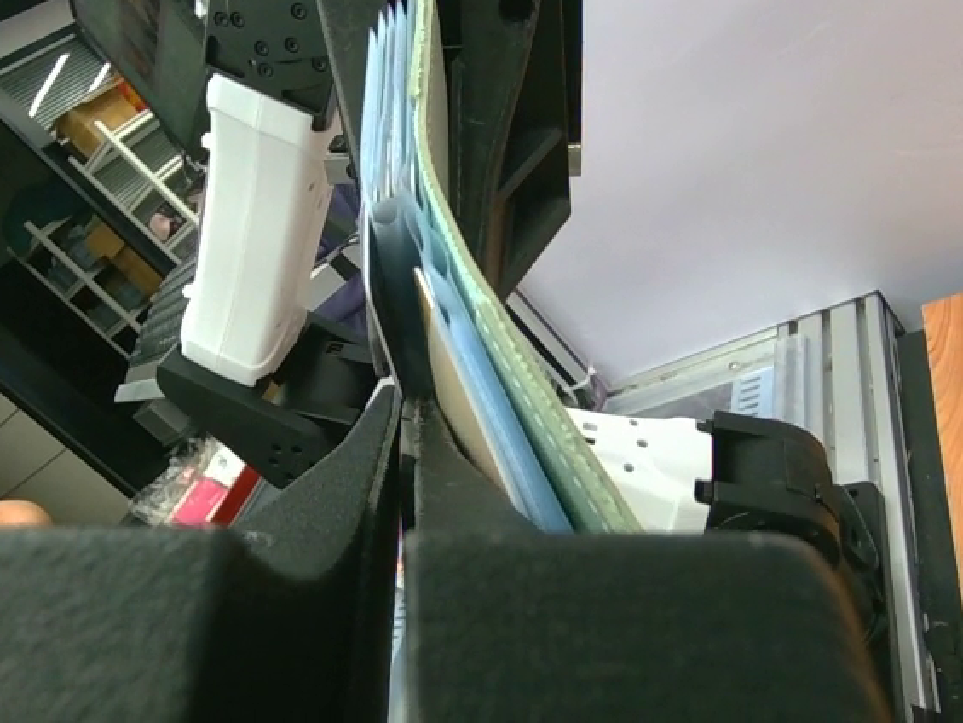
Question: Tell me the gap between the fingertips and the holder at (498, 340).
Answer: Estimated at 60 millimetres.

